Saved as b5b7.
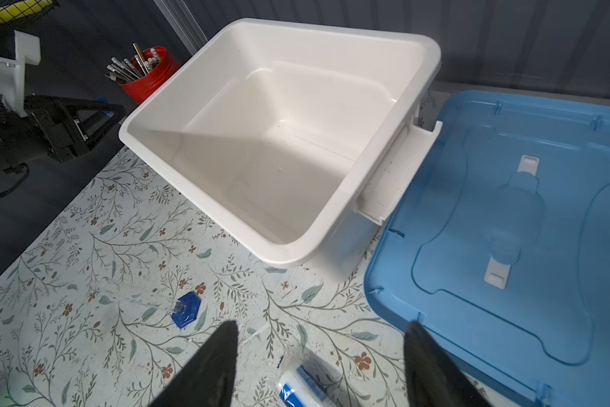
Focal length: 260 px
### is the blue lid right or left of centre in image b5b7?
Right.

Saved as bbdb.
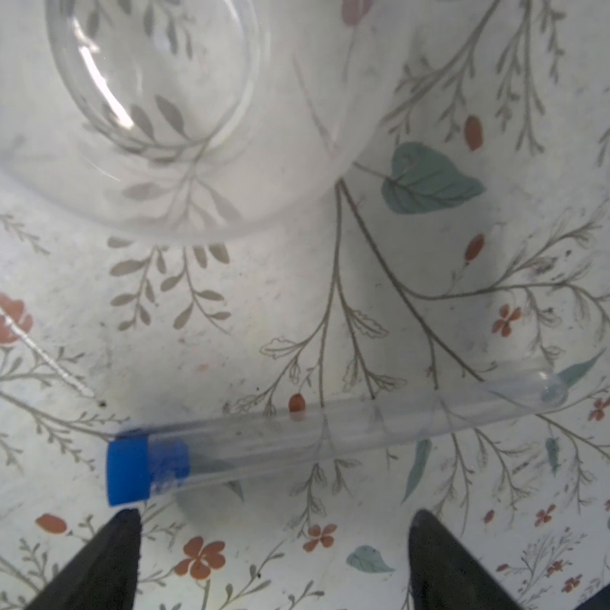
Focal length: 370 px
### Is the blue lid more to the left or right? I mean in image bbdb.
Left.

